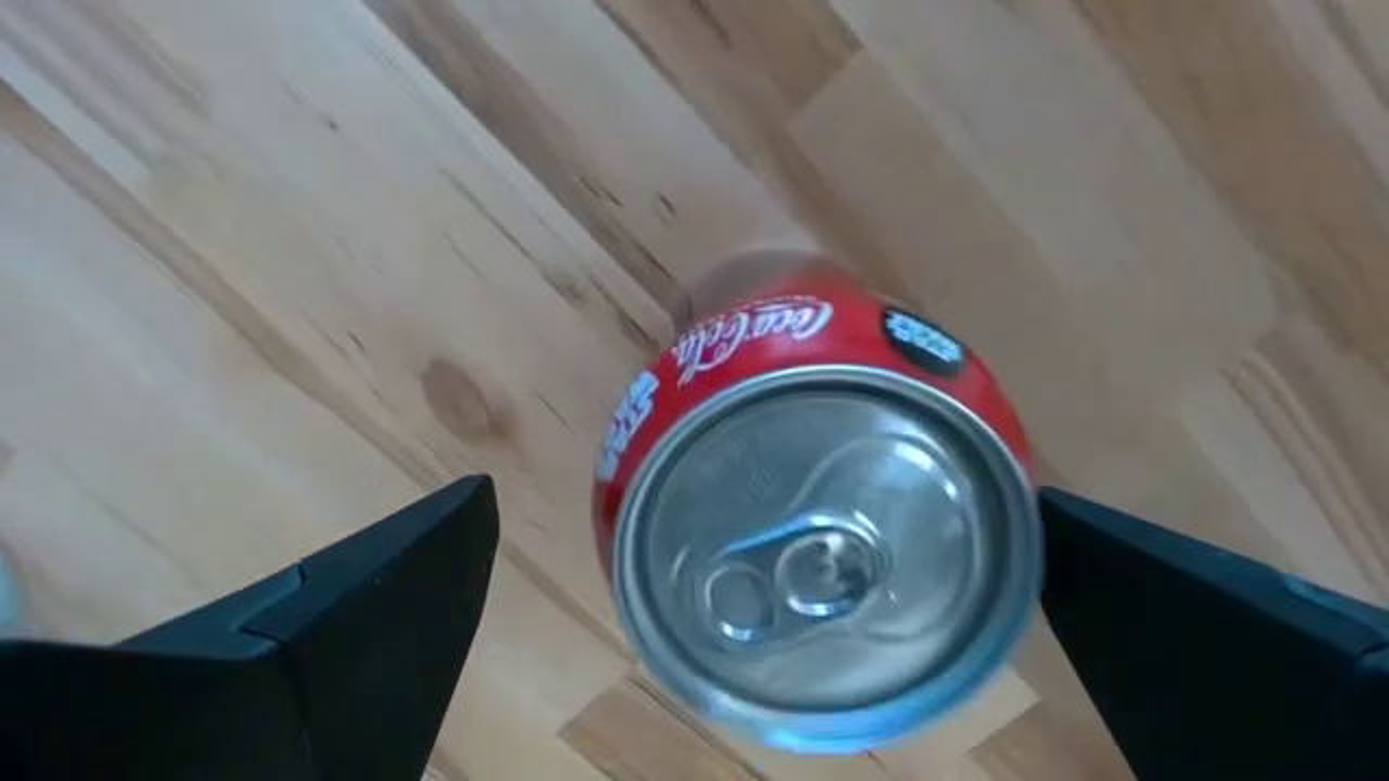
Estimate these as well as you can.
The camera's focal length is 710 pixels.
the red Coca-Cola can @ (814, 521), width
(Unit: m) around 0.062 m
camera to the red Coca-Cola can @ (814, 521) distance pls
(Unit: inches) around 3.5 in
